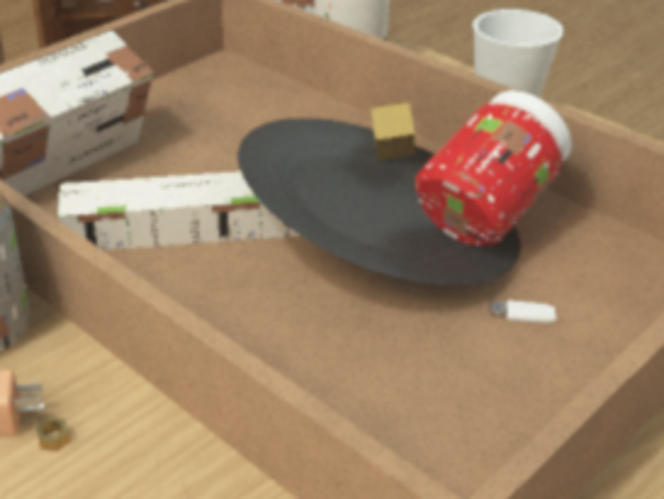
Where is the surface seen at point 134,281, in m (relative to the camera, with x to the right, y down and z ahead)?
(-0.127, 0.020, 0.627)

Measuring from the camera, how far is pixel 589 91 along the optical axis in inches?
112.61

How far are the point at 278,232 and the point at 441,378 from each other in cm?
19.2

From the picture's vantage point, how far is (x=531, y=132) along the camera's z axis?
0.744 metres

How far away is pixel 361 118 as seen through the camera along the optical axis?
95.3cm

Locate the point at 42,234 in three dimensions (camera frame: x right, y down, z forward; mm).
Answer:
(-204, -10, 675)

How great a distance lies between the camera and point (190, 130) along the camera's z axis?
3.036 ft

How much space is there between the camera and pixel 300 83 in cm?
100.6

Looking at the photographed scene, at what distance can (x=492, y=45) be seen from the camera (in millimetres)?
911

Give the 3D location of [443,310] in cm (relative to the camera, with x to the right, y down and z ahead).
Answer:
(8.0, 4.4, 72.9)

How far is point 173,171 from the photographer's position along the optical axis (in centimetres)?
86.6

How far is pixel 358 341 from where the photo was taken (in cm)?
69.7

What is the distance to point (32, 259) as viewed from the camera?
0.705 meters

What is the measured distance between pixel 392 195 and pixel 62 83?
0.289m
